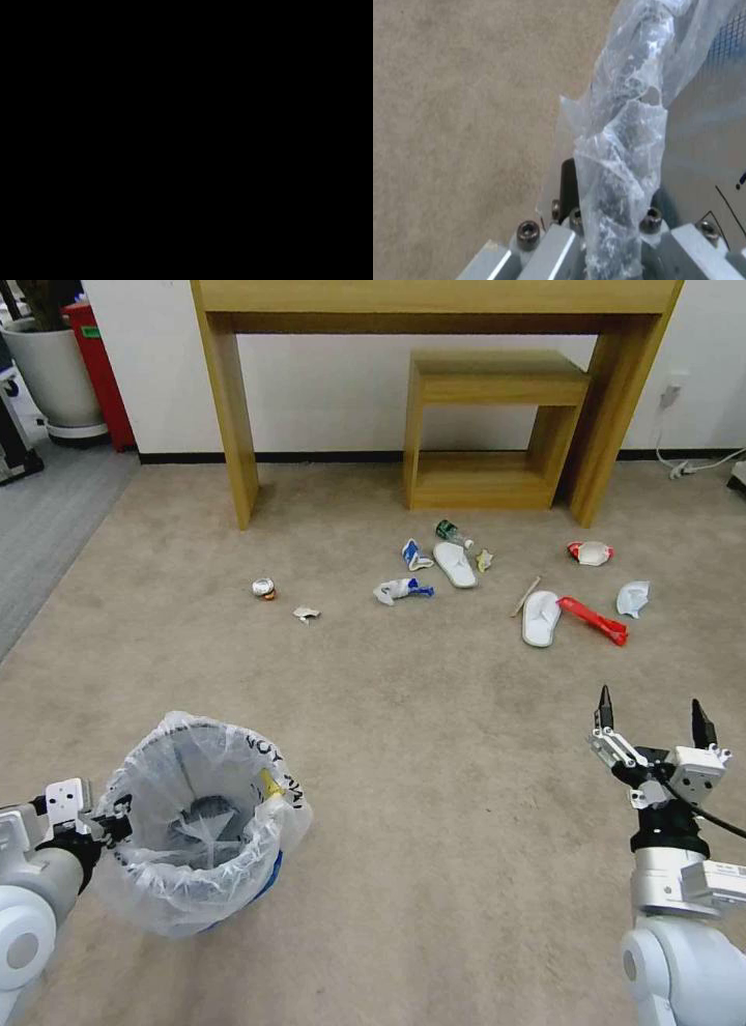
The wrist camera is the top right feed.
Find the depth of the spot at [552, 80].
Close to 51.8 cm.

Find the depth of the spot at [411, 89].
Close to 48.7 cm.

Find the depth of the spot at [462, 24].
Close to 55.2 cm.

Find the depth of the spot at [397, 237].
Close to 39.4 cm.

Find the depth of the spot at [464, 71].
Close to 51.1 cm.

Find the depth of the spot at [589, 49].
Close to 55.3 cm.

